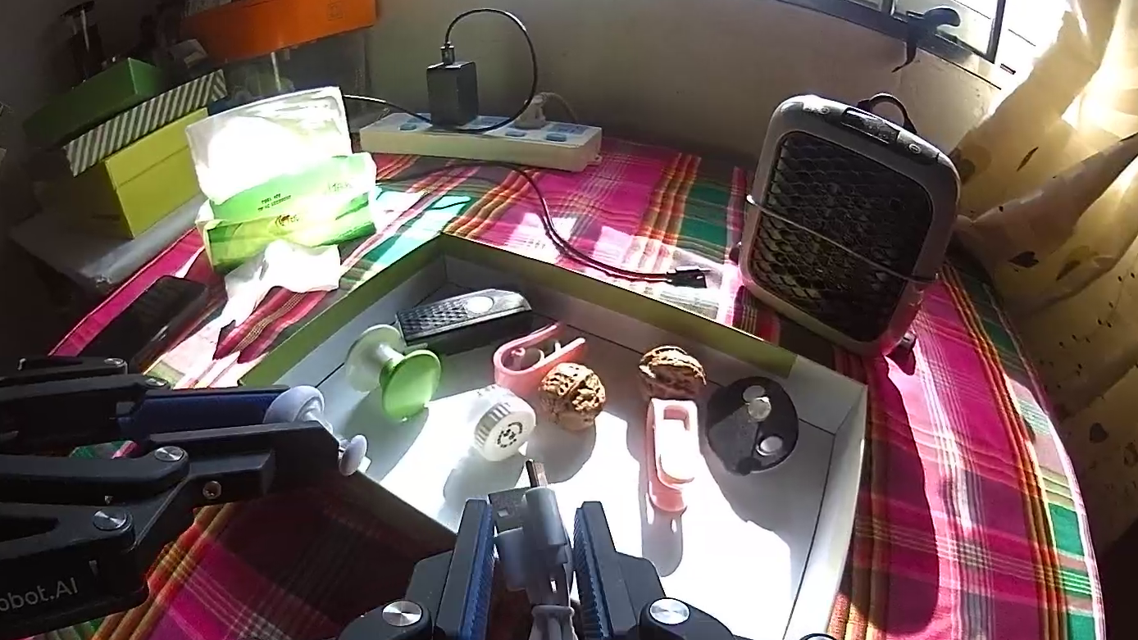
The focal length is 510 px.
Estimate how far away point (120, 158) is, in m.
0.347
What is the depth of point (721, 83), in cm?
45.7
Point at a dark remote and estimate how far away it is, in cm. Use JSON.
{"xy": [479, 318], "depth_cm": 24.1}
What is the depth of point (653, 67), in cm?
47.9
